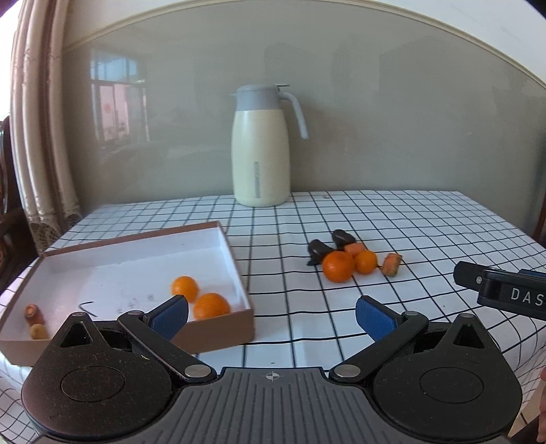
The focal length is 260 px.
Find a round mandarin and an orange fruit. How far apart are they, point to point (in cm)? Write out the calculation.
Round mandarin: at (367, 259), depth ≈ 33.0 cm
Orange fruit: at (338, 264), depth ≈ 30.9 cm
Gap in the image plane ≈ 4.6 cm
Depth gap = 33.0 - 30.9 = 2.1 cm
Total distance = √(gap in the image plane² + depth gap²) = √(4.6² + 2.1²) = 5.1 cm
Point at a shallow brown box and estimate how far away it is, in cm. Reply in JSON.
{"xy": [109, 278], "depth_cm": 32.8}
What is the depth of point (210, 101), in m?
0.57
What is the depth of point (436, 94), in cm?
55.5
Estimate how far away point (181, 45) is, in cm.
49.2
